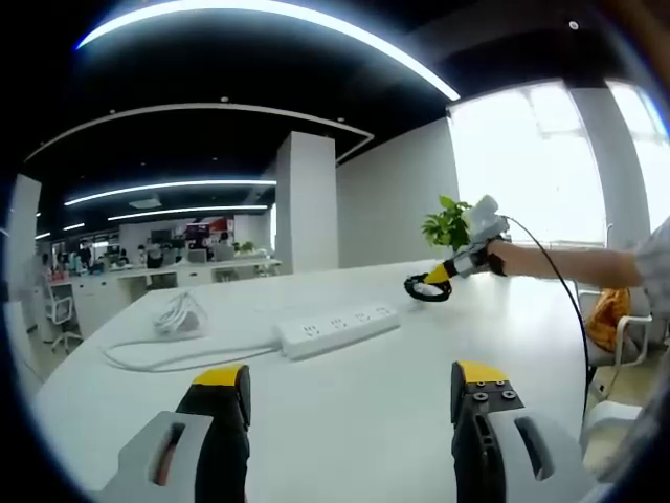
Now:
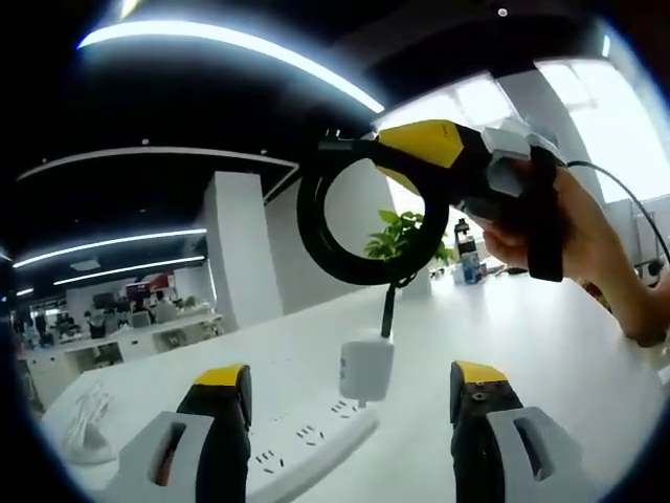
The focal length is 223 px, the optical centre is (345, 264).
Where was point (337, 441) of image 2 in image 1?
[375, 323]
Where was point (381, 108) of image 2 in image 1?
[457, 96]
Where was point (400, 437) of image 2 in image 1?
[408, 332]
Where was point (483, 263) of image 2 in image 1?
hidden
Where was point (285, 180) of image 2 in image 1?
[359, 147]
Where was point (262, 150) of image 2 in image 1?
[339, 118]
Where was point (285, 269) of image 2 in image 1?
[345, 230]
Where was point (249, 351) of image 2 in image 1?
[315, 285]
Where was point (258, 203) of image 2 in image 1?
[329, 164]
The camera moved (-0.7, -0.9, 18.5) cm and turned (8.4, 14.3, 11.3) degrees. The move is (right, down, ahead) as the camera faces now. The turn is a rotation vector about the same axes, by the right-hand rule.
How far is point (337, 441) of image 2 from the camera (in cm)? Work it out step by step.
In image 1: (375, 323)
Lens distortion: too large to triangulate
Estimated depth ≈ 14.4 cm
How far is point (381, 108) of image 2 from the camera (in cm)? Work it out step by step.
In image 1: (457, 96)
Lens distortion: too large to triangulate
Estimated depth ≈ 200.7 cm
